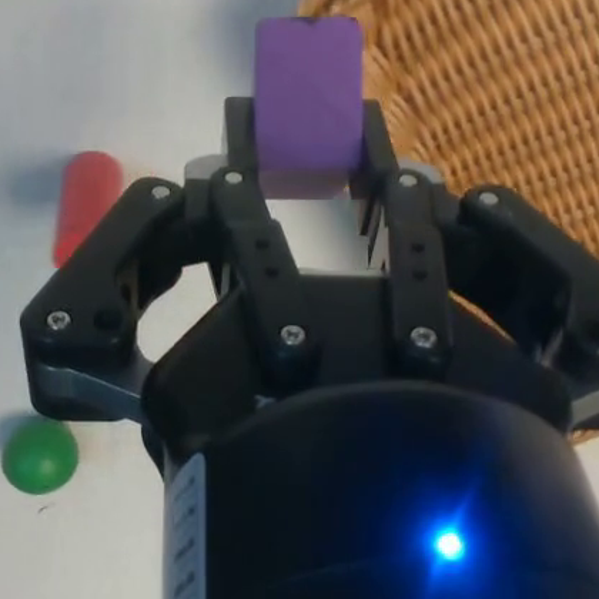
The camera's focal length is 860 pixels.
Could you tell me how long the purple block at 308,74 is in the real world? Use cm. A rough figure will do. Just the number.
4
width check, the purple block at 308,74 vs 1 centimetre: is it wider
yep
